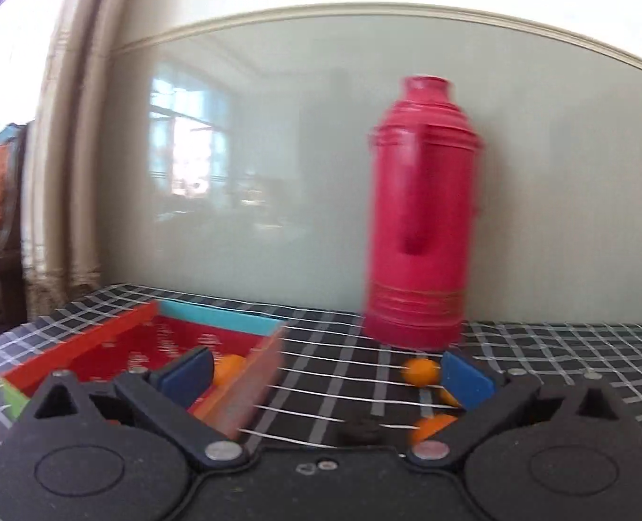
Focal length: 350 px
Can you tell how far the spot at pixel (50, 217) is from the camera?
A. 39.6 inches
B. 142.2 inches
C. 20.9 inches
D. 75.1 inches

C

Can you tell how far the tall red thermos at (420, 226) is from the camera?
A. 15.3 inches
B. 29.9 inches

A

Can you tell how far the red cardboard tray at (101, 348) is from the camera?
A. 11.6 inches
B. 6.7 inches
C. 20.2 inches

A

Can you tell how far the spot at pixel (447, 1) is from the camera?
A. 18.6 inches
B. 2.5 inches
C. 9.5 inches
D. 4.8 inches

A

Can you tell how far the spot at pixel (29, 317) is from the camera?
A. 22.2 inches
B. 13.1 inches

A

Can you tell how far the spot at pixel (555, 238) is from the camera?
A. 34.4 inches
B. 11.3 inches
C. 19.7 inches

C

